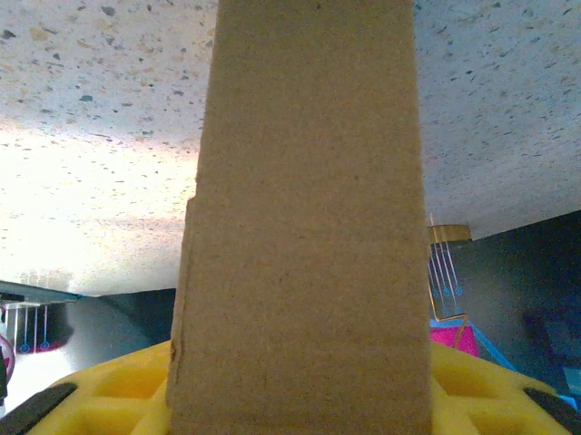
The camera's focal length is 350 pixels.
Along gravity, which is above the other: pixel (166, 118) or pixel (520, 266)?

The one that's higher is pixel (520, 266).

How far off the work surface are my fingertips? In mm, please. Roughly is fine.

To bring its tips level with the work surface, the hand must descend 83 millimeters.

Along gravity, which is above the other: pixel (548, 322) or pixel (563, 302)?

Of pixel (548, 322) and pixel (563, 302), pixel (548, 322) is higher.

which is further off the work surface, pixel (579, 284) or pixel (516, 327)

Of pixel (579, 284) and pixel (516, 327), pixel (516, 327) is higher.

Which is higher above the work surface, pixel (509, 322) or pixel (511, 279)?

Of pixel (509, 322) and pixel (511, 279), pixel (509, 322) is higher.

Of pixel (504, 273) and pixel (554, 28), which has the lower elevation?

Of pixel (504, 273) and pixel (554, 28), pixel (554, 28) is lower.

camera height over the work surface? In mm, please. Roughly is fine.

The lens's height over the work surface is 72 millimeters.

